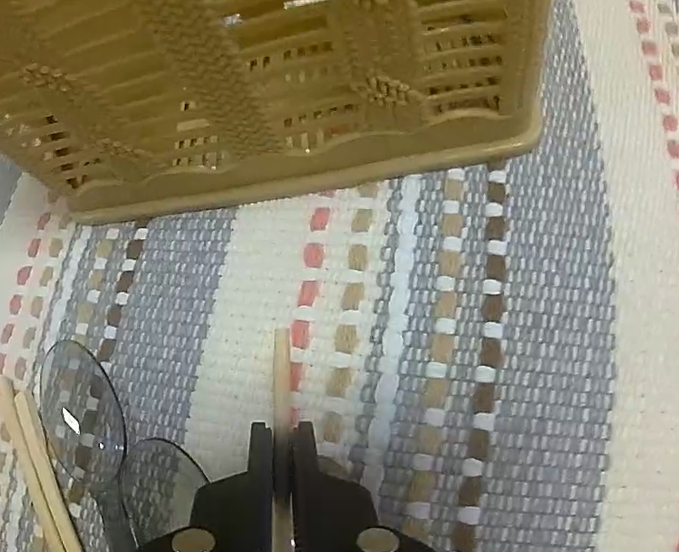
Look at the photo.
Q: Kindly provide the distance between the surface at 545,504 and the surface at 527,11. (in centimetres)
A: about 12.8 cm
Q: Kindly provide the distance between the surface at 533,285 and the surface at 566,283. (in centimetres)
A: about 1.0 cm
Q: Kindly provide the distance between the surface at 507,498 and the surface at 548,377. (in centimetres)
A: about 3.5 cm
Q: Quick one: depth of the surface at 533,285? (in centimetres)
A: about 14.7 cm
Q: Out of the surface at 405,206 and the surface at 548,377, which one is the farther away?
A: the surface at 405,206
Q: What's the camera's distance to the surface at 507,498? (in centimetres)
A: about 12.6 cm
